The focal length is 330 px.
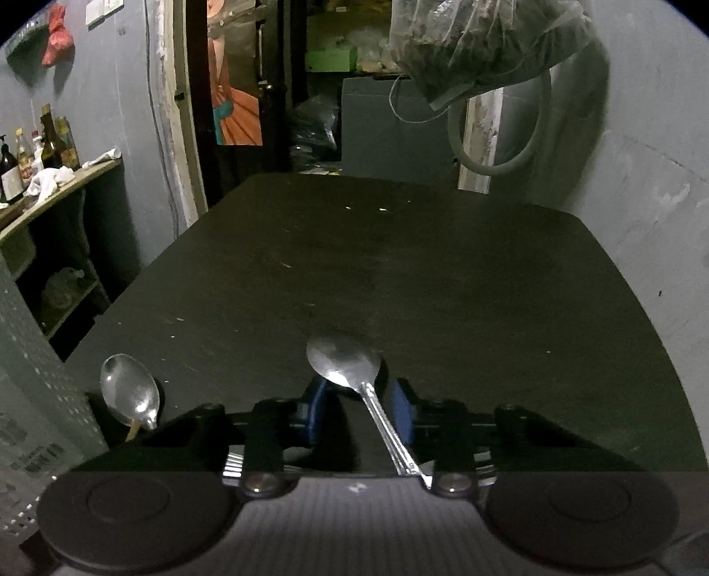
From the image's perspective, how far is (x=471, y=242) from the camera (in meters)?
0.303

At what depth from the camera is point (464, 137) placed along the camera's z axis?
0.600 meters

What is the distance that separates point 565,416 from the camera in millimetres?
158

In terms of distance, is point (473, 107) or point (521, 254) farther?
point (473, 107)

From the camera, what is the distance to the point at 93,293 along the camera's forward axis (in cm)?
87.0

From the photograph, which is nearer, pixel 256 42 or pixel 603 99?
pixel 603 99

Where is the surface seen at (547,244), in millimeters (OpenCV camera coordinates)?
(203, -71, 313)

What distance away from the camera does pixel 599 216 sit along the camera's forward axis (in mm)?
332

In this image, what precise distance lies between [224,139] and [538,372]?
1.688m

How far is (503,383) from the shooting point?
17.8 centimetres

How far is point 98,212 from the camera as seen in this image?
32.50 inches

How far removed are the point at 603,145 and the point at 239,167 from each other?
157.0 cm

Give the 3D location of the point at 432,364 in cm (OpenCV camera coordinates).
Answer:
(4.3, 3.2, 19.0)

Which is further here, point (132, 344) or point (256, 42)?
point (256, 42)

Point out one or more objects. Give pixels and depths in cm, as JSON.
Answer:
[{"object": "spoon", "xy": [350, 363], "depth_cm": 16.9}]

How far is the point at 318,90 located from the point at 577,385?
1890 millimetres

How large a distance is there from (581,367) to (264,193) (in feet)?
1.251

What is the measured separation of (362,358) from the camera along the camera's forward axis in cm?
17.3
